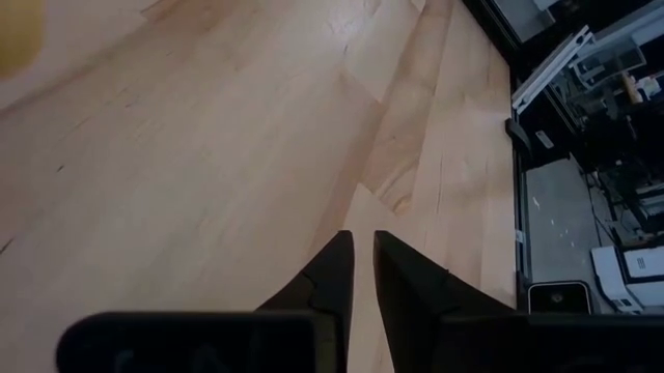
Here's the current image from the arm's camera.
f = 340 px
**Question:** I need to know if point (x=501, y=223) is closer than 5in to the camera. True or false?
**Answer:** False

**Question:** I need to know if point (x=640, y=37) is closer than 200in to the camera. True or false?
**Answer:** True

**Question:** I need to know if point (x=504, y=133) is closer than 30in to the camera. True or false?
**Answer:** True

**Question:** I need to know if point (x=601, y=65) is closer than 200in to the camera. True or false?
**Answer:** True

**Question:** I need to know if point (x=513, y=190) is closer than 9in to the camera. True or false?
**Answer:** False

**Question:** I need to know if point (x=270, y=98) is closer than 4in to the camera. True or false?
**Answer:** False

